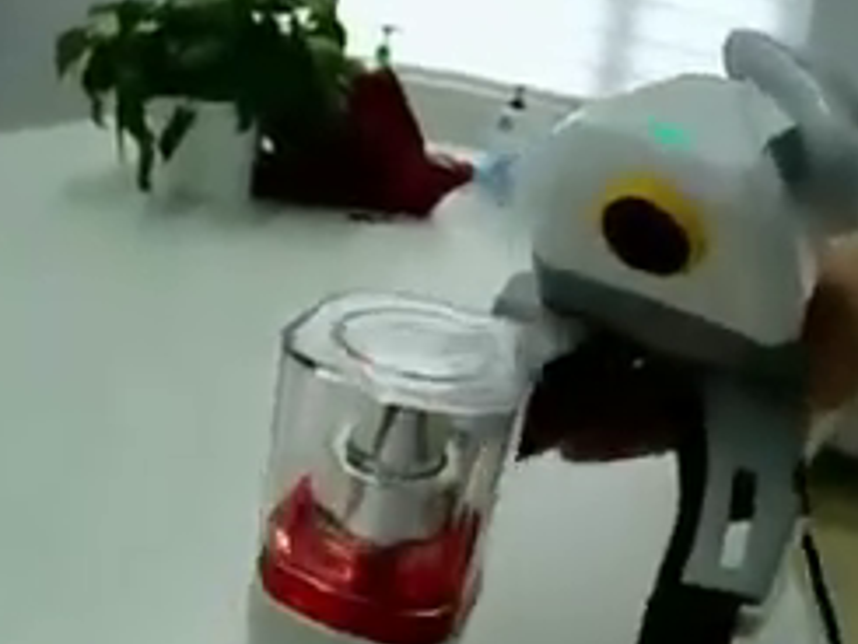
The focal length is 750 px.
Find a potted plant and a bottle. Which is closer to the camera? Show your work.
Potted plant: pixel (215, 68), depth ~ 77.1 cm
Bottle: pixel (400, 397), depth ~ 10.3 cm
Depths: 10.3 < 77.1
Answer: bottle
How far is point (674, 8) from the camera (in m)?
1.951
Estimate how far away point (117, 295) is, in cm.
57.9
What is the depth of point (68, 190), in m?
0.882
